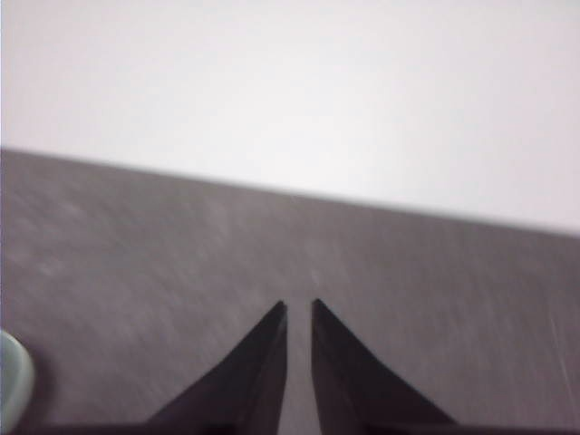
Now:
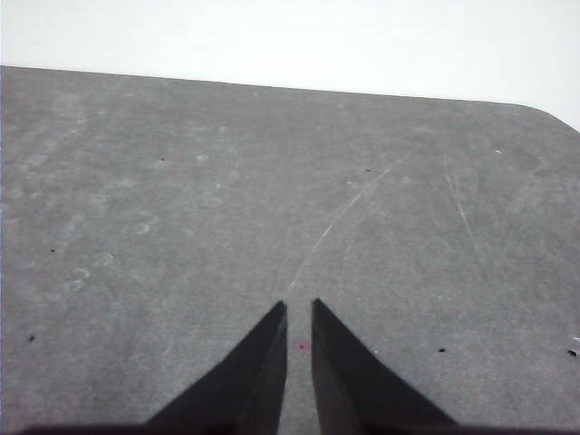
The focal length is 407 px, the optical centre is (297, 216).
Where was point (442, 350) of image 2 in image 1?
out of view
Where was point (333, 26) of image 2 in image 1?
[450, 161]
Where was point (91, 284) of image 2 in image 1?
hidden
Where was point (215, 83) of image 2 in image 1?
[335, 199]
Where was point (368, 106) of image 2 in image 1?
[479, 235]
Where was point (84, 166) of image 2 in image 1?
[229, 279]
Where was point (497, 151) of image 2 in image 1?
out of view
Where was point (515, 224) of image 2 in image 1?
out of view
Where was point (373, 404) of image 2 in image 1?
on the gripper
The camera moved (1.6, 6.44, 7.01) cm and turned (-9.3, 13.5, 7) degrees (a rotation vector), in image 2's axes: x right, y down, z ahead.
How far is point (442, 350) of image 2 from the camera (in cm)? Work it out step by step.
Same point in image 1: out of view, so can't triangulate
Estimated depth ≈ 26.1 cm
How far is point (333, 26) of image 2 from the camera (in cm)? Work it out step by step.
Same point in image 1: (450, 161)
Lens distortion: small
With the camera's turn undone = (450, 161) rotated by (9.3, -13.5, -7) degrees = (340, 84)
Disparity in y = 84 - 26 = 58 px
Pixels from centre = 84 - 216 = -132 px
Depth = (focal length * move down - pixels from centre * move ahead) / disparity = (407 * 6.44 - (-132) * 7.01) / 58 = (2621.08 - (-925.32)) / 58 = 3546.4 / 58 = 61.1 cm
